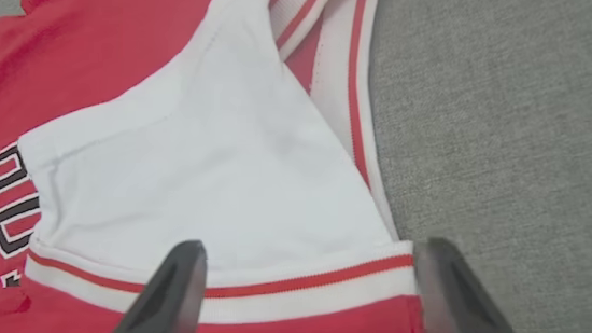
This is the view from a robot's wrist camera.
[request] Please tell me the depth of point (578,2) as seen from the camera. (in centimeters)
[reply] 13.9 cm
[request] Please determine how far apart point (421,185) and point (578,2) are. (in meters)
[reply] 0.064 m
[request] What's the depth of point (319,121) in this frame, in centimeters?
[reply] 15.8 cm
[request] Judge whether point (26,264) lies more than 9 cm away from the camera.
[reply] Yes
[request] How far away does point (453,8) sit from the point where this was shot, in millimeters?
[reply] 158 mm
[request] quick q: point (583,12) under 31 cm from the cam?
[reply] Yes
